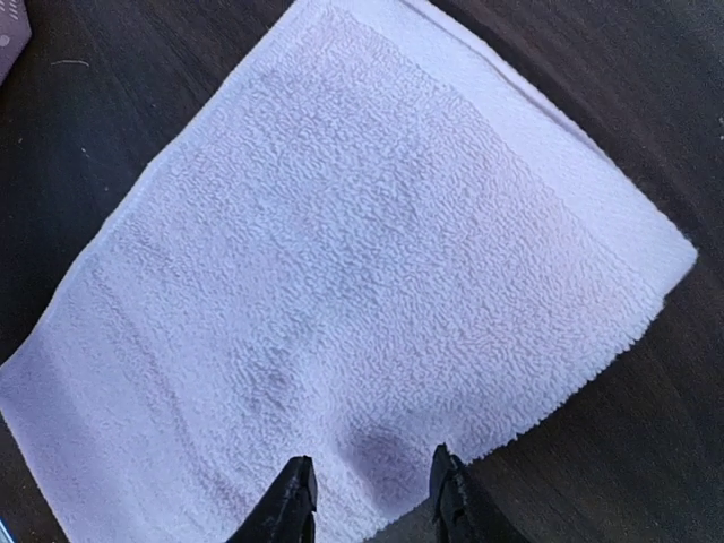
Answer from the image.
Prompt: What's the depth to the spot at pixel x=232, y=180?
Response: Around 0.125 m.

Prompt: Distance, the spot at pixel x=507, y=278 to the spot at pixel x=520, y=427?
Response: ~0.048 m

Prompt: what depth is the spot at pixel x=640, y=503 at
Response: It's 0.099 m away.

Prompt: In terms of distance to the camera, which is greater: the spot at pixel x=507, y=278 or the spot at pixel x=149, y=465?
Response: The spot at pixel x=149, y=465 is further away.

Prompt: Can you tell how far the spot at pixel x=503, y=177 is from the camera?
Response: The depth is 0.107 m.

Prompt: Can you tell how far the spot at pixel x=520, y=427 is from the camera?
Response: Close to 0.108 m.

